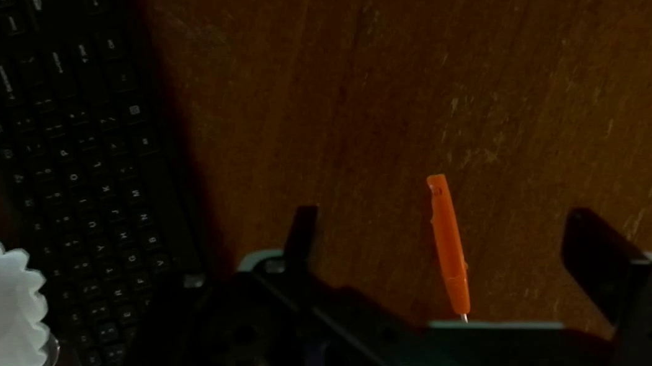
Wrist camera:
1. Measure the orange handle located at (450, 248) to the point at (447, 7), straight line. Use centimetres. A rough figure will do. Leave out the unit.
17
2. Of the point at (644, 298) and the point at (442, 18), which is a longer way from the camera?
point at (442, 18)
3. Quick one: depth of the point at (59, 156), in centimetres? A rough figure will do. Leave out the unit.
35
4. which is nearer, the orange handle located at (450, 248) or the point at (59, 365)
orange handle located at (450, 248)
5. How far is the point at (447, 7) from me, looking through this camera, in centimetres? A rough figure will do. Leave out the unit.
32
